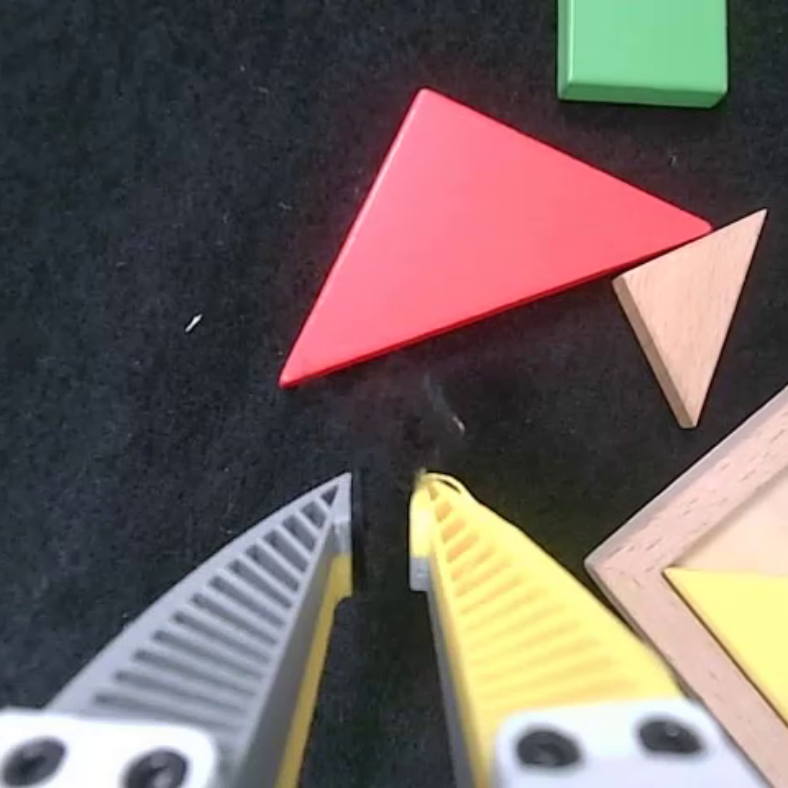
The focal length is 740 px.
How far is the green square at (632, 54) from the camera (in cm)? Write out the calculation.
True size ≈ 3.5 cm
Endpoints: (557, 54), (728, 54)
Size in pixels = 728 - 557 = 171 px
Distance from the camera = focal length * true size / size in pixels = 740 * 3.5 / 171 = 15.1 cm
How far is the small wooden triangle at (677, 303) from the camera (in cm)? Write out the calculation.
True size ≈ 2.5 cm
Endpoints: (612, 282), (731, 321)
Size in pixels = sqrt((731 - 612)^2 + (321 - 282)^2) = 125 px
Distance from the camera = focal length * true size / size in pixels = 740 * 2.5 / 125 = 14.8 cm
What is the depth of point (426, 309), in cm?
14.7
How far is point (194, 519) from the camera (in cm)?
15.0
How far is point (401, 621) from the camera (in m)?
0.150
